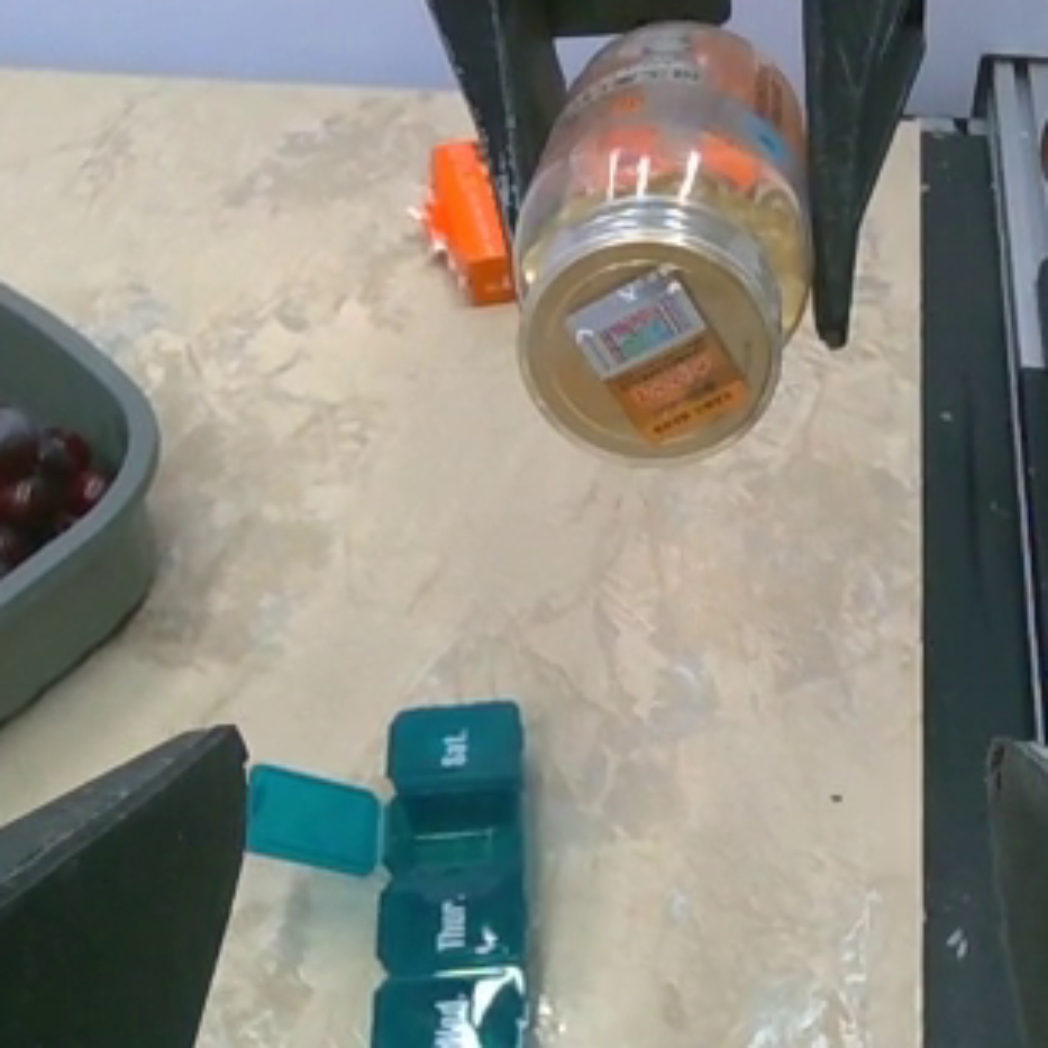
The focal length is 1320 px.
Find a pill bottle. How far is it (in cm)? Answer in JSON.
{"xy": [658, 230], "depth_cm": 18.9}
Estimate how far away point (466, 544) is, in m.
0.479
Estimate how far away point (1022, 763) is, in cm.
13.6
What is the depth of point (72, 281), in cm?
58.9
